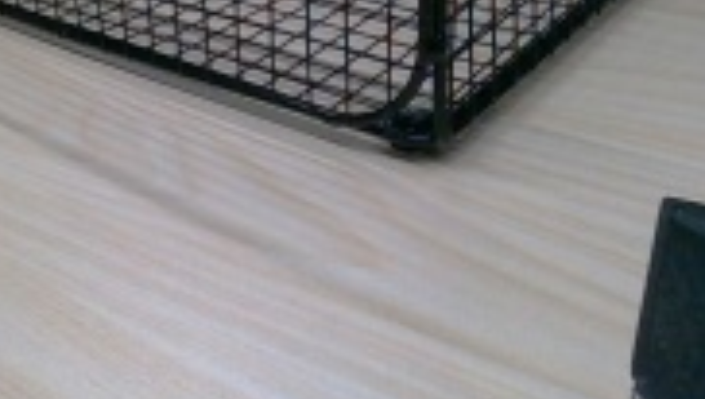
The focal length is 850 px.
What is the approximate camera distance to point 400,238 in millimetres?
214

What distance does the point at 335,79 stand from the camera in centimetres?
27.8

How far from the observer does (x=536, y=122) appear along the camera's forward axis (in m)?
0.257

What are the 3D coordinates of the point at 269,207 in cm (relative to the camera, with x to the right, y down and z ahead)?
(-2.3, 0.2, 22.5)

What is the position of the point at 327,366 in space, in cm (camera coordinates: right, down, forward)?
(-0.6, 3.5, 17.9)

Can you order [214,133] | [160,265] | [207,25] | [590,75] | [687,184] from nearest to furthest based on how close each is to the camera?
1. [160,265]
2. [687,184]
3. [214,133]
4. [590,75]
5. [207,25]

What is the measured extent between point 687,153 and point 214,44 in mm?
160

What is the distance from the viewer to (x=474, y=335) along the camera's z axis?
0.615 feet

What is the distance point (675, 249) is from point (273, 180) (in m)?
0.150

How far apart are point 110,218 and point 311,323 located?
0.222 feet

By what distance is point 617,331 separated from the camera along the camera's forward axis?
188 mm

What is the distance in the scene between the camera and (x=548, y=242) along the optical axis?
212 millimetres

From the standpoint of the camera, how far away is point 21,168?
0.241 meters

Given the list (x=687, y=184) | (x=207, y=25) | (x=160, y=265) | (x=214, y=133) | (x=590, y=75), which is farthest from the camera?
(x=207, y=25)

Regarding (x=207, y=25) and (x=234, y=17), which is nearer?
(x=234, y=17)

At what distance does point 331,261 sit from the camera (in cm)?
20.7

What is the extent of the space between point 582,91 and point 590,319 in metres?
0.103

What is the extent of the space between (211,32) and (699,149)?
0.528 ft

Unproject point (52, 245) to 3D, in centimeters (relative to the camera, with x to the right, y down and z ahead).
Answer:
(-7.9, 1.2, 21.2)

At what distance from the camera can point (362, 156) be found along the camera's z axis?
244 mm

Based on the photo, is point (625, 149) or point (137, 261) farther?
point (625, 149)

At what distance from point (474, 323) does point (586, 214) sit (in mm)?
49
